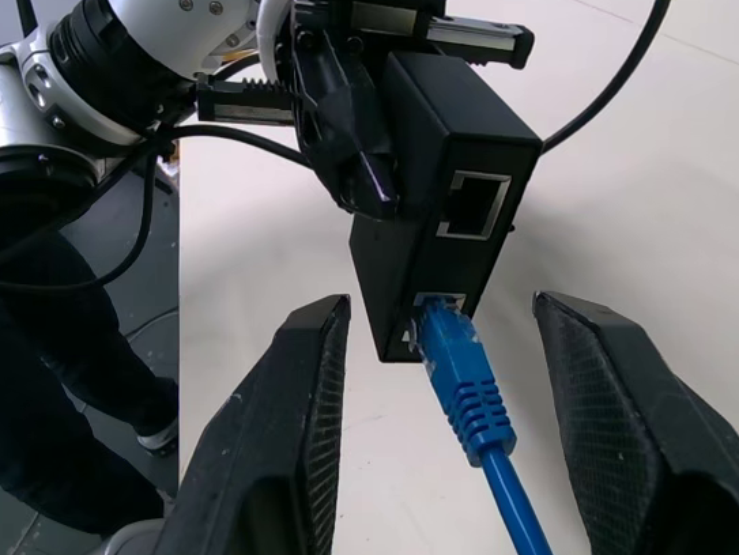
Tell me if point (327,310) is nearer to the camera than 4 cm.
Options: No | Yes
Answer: No
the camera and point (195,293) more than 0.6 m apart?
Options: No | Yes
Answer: No
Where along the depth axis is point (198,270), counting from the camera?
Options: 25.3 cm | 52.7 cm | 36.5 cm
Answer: 36.5 cm
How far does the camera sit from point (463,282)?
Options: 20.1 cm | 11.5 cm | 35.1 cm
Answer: 11.5 cm
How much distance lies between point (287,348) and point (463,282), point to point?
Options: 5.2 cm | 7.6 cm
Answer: 5.2 cm
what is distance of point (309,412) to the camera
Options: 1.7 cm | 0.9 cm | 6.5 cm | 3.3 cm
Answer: 6.5 cm
